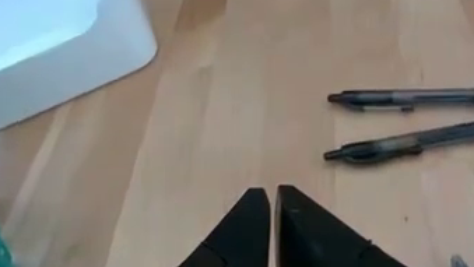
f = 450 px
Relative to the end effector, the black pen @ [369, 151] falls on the right.
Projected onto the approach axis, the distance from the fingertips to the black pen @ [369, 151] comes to 152 mm.
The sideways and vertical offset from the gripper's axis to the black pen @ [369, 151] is 76 mm to the right and 45 mm down.
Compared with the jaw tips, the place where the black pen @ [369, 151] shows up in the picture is higher.
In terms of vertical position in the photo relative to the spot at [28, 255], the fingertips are further up.
